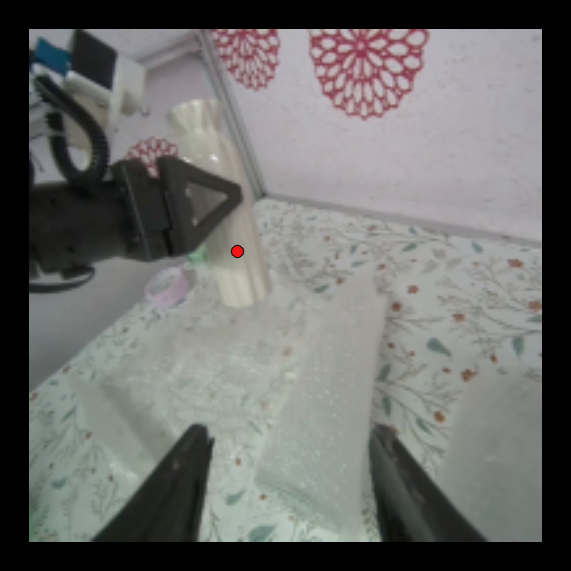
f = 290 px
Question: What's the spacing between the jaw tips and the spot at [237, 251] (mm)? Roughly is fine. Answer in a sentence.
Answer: Right now, the spot at [237, 251] is 203 millimetres from the gripper tips.

